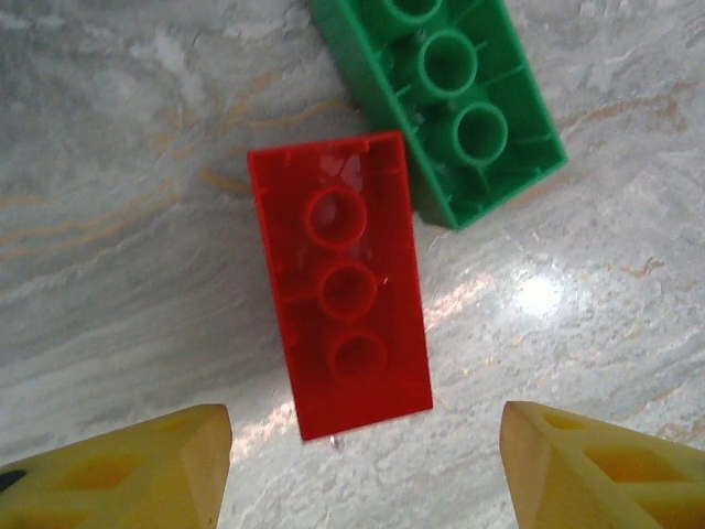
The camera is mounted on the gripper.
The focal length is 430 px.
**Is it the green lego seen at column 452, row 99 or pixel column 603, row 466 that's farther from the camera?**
green lego seen at column 452, row 99

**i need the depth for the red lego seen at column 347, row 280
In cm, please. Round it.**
10

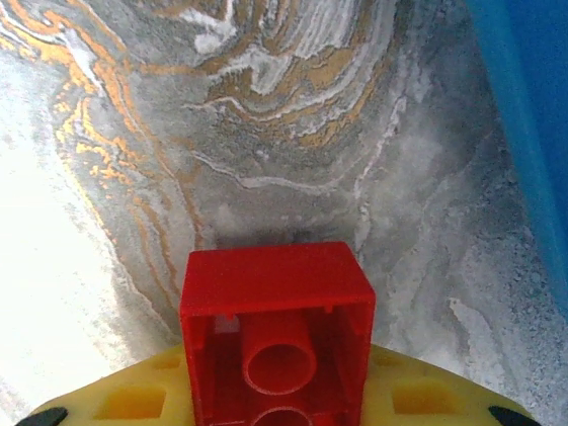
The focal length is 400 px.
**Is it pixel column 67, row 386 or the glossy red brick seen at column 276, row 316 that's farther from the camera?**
pixel column 67, row 386

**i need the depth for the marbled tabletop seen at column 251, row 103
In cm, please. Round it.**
8

